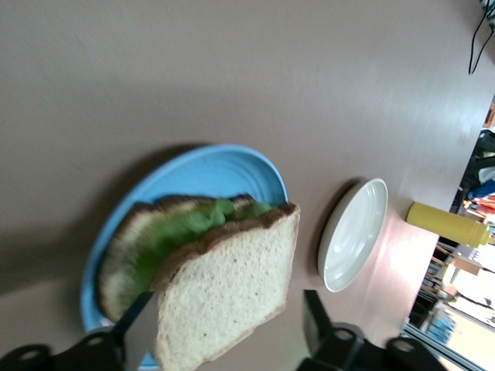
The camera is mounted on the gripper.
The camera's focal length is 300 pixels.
how far left or right do the fingers have to go to be in line with the lettuce at [186, 232]
Use inches. Number only. Positive means right.
-1.4
Would the gripper have to move left or right to meet the plate at [216, 166]?
left
What is the fingertip distance to the top slice at [232, 287], in inches? Number only.
2.3
left or right for the bottom bread slice at [116, 263]
left
Distance of the plate at [216, 166] from the lens, in inches? Number only.
9.9
Compute the up-down displacement of the plate at [216, 166] from the gripper's pointing axis in the tool frame. Use inches. Number only. Count down as positive.
-2.9
Teleop check — nudging the hand 3 in forward, would it still be short of the bottom bread slice at [116, 263]? (Y/N)
N
